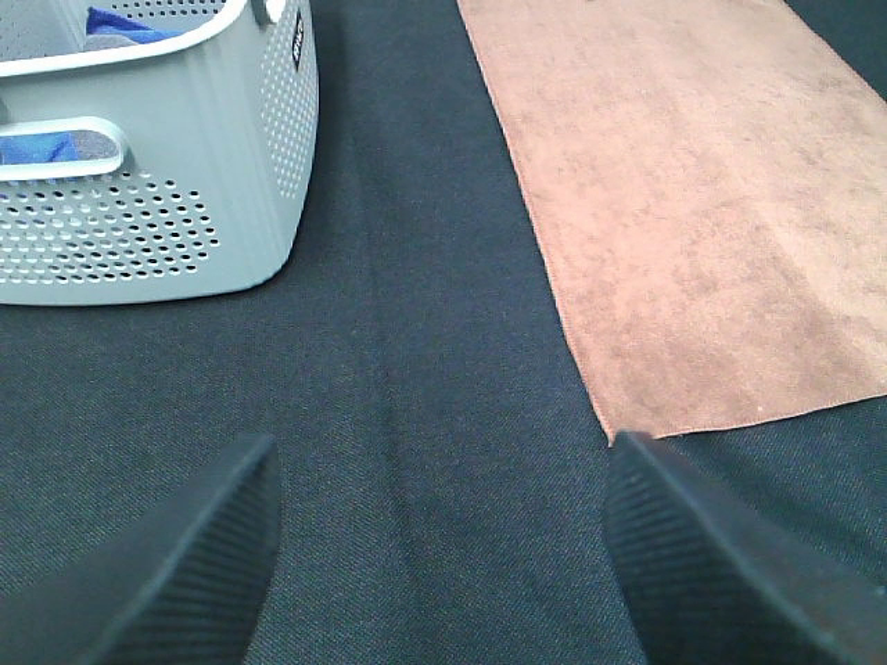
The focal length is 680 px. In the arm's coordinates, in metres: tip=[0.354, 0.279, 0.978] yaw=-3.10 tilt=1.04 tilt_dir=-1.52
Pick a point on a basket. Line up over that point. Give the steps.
Basket: pixel (154, 182)
Going straight down, the gripper lands: below the image
Gap right in the image: about -0.156 m
Gap up in the image: about 0.239 m
Image right, in the arm's axes = (cos(yaw), sin(yaw)) = (cos(-3.10), sin(-3.10)) = (-0.999, -0.042)
Image up, in the arm's axes = (-sin(yaw), cos(yaw)) = (0.042, -0.999)
Move = gap right * image right + gap up * image up = -0.156 * (-0.999, -0.042) + 0.239 * (0.042, -0.999) = (0.166, -0.232) m
Goal = tip + move = (0.354, 0.279) + (0.166, -0.232) = (0.520, 0.047) m
Distance to move = sqrt(0.166^2 + (-0.232)^2) = 0.285 m
Lined up before moving (within 0.02 m)? 0.285 >= 0.02, so no
